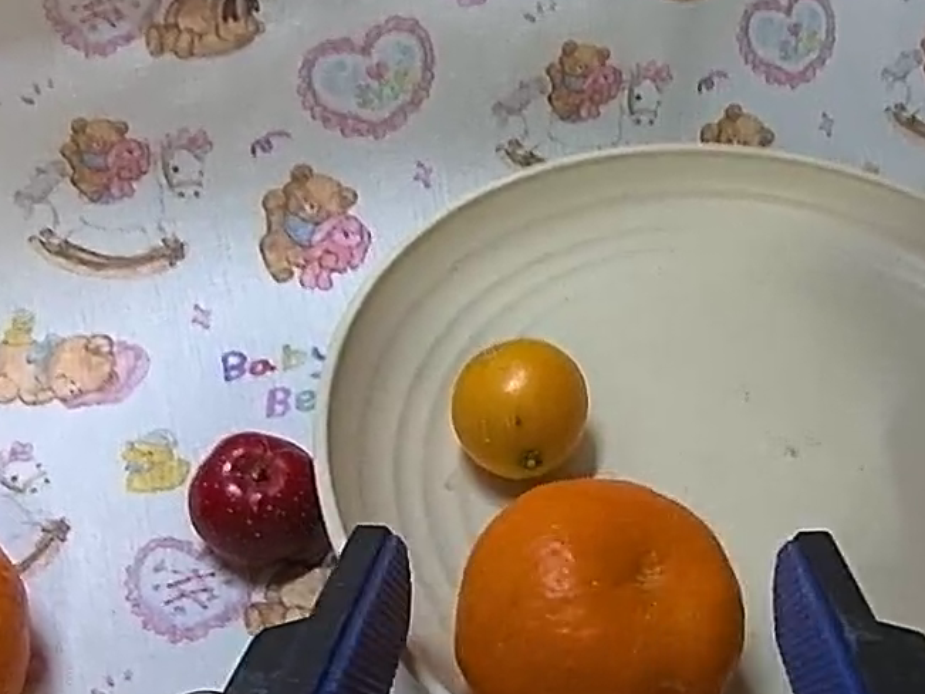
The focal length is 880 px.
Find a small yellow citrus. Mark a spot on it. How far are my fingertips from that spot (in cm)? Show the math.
Where the fingertips would meet: pixel (582, 550), depth: about 13.1 cm
Small yellow citrus: pixel (522, 408), depth: about 16.8 cm
Ahead = object depth - fingertip depth = 16.8 - 13.1 = 3.7 cm
Right of the fingertips: about -1.2 cm
Down from the fingertips: about -1.8 cm
Total distance = sqrt(ahead^2 + right^2 + down^2) = sqrt(3.7^2 + (-1.2)^2 + (-1.8)^2) = 4.3 cm
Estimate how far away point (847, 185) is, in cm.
24.7
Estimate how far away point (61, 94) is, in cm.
18.0
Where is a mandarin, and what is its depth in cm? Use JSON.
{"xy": [598, 654], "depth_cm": 11.5}
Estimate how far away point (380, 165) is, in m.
0.231
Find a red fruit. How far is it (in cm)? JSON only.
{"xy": [255, 505], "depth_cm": 15.5}
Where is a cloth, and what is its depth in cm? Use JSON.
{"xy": [446, 14], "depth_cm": 21.5}
